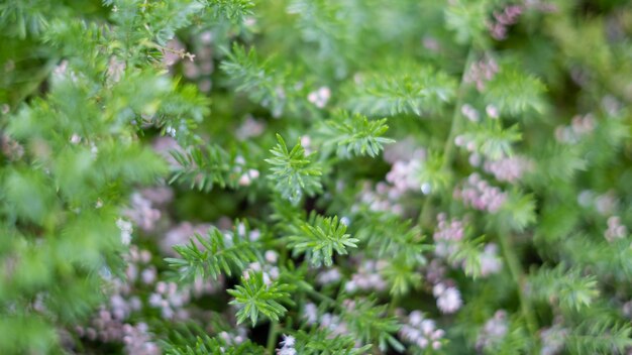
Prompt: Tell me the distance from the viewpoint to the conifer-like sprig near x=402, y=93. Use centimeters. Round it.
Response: Approximately 45 centimeters.

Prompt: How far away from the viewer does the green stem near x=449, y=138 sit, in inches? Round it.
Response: The depth is 19 inches.

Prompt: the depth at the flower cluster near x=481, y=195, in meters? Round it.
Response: It's 0.49 meters away.

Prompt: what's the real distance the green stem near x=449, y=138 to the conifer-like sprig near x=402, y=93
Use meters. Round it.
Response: approx 0.06 meters

